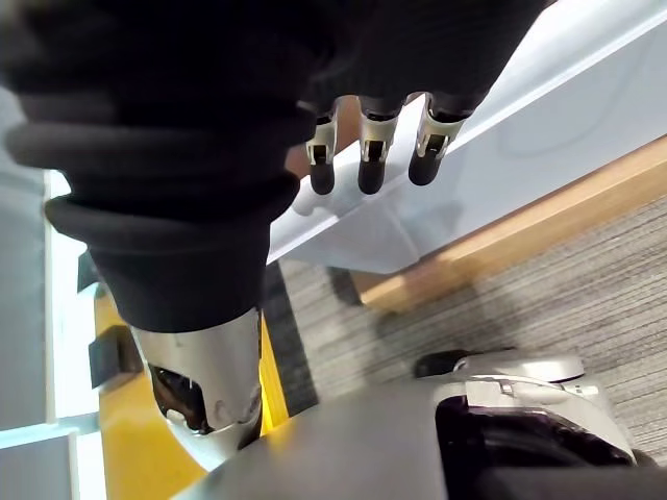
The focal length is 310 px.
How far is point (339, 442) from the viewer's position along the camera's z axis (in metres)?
0.092

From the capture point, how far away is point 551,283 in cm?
50.4

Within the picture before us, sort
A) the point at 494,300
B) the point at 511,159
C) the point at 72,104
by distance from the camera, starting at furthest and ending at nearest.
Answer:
the point at 494,300, the point at 511,159, the point at 72,104

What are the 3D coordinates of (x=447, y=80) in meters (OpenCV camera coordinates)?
(0.026, -0.039, 0.067)

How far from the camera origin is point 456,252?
0.411 metres

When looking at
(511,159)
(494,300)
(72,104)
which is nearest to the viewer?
(72,104)

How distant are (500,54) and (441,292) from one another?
51.3 cm

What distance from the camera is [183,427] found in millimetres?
81

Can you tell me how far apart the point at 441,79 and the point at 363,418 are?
0.099 meters

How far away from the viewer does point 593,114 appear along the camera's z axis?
0.753ft

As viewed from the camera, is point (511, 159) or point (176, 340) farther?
point (511, 159)

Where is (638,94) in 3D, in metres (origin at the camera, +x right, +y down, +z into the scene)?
(0.218, -0.119, 0.220)

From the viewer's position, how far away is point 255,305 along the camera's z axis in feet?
0.250

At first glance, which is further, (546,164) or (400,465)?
(546,164)

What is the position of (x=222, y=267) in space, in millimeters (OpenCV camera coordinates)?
(-19, 1, 59)

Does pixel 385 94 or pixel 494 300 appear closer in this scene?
pixel 385 94

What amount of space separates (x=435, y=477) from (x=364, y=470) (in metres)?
0.016

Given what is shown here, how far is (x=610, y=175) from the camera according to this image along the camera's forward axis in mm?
353

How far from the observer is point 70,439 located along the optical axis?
2.999 feet

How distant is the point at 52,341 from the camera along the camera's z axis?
0.975 metres

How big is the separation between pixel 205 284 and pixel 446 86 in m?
0.065

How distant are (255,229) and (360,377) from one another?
0.606 meters

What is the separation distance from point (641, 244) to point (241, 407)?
61.8 centimetres
